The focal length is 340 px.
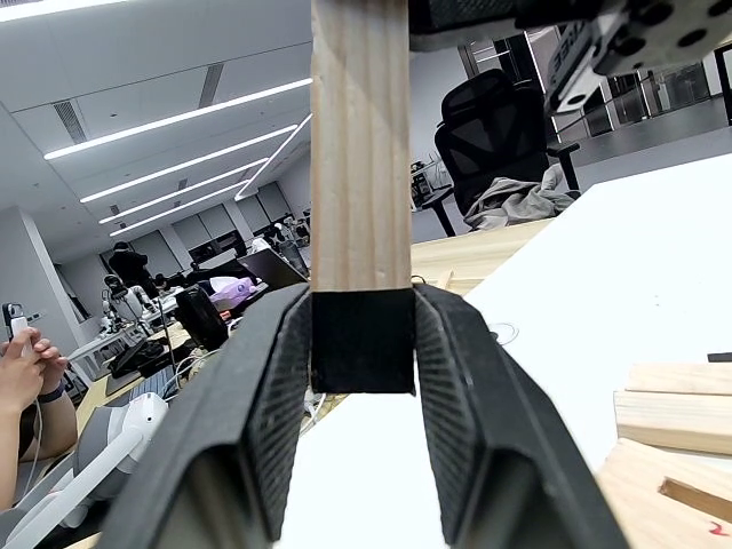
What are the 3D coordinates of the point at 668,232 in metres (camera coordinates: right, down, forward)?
(0.455, -0.075, 0.516)

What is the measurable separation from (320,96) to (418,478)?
12.74 inches

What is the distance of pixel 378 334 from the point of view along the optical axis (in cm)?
9.6

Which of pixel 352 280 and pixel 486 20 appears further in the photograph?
pixel 486 20

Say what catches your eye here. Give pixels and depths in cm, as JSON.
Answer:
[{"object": "bar", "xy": [360, 150], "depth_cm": 9.8}]

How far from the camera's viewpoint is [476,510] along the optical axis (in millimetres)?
56

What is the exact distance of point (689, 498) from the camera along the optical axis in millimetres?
196

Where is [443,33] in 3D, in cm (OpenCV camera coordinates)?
(2.7, -8.5, 11.9)

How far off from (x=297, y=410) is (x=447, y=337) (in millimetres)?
38

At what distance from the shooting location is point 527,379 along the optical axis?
62 mm

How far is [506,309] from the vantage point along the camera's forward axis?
522mm

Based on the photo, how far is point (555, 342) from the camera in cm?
40.4

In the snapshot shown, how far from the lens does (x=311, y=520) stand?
1.068ft

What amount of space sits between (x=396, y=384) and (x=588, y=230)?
2.322 feet

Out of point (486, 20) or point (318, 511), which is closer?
point (486, 20)

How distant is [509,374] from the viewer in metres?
0.06

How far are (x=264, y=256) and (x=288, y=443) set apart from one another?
0.85 meters

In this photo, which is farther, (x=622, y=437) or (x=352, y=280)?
(x=622, y=437)
